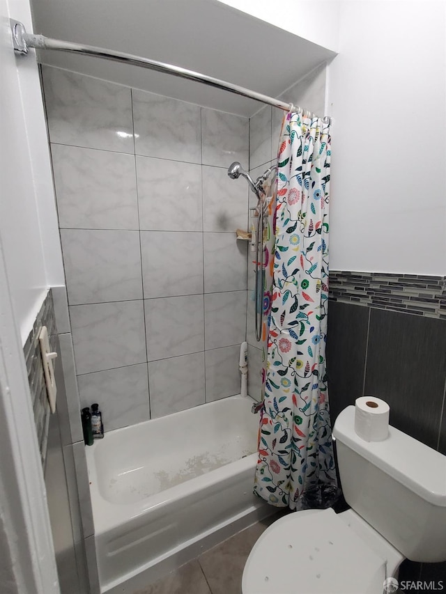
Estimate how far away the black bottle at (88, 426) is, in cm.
146.2
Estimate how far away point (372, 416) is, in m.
0.902
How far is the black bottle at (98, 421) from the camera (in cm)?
150.3
